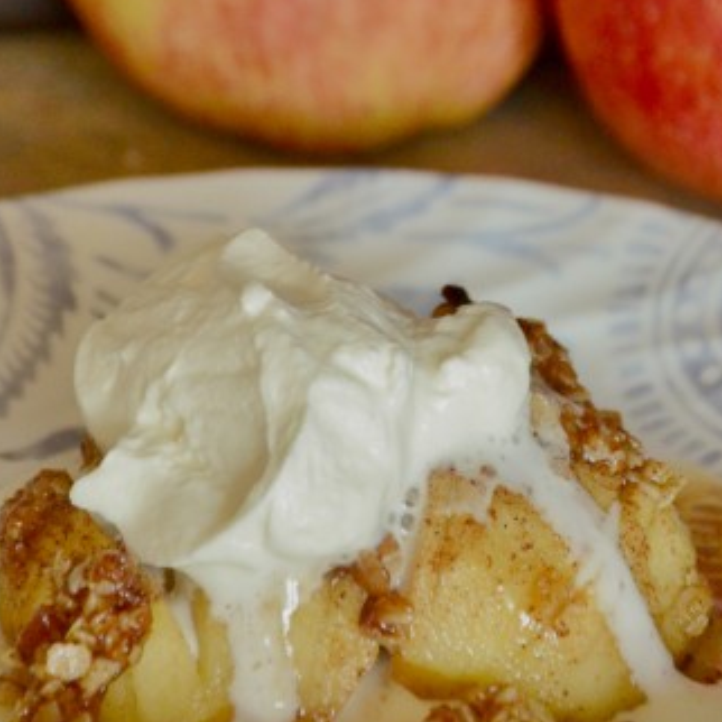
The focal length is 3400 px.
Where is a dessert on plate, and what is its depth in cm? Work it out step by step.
Pixel: (339, 537)
Edge pixels: (10, 496), (702, 577)
Span in pixels = √((702 − 10)² + (577 − 496)²) = 697 px
True span ≈ 8.4 cm
Depth = focal length × true span ÷ span in pixels = 3400 × 8.4 ÷ 697 = 41.0 cm
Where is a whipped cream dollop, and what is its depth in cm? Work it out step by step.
Pixel: (315, 442)
Edge pixels: (77, 362), (700, 689)
Span in pixels = √((700 − 77)² + (689 − 362)²) = 704 px
True span ≈ 8.5 cm
Depth = focal length × true span ÷ span in pixels = 3400 × 8.5 ÷ 704 = 41.1 cm
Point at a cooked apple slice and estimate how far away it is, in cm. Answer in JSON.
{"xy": [173, 685], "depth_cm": 40.9}
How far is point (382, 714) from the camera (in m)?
0.407
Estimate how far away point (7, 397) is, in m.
0.475
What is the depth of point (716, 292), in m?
0.491
